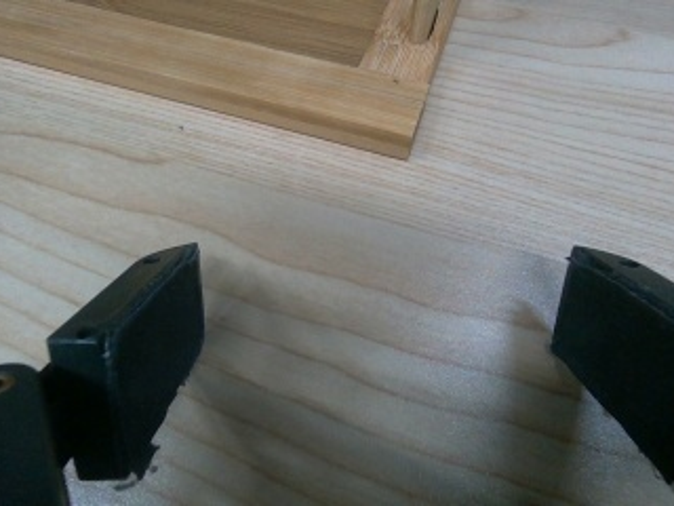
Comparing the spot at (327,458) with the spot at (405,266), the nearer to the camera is the spot at (327,458).
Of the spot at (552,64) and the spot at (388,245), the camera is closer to the spot at (388,245).
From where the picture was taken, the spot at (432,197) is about 12.1 cm away.
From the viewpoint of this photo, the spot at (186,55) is 13.0 cm away.
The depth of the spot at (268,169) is 12.5 cm.
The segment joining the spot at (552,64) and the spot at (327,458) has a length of 13.4 cm.
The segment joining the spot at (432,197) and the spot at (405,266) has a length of 2.2 cm.
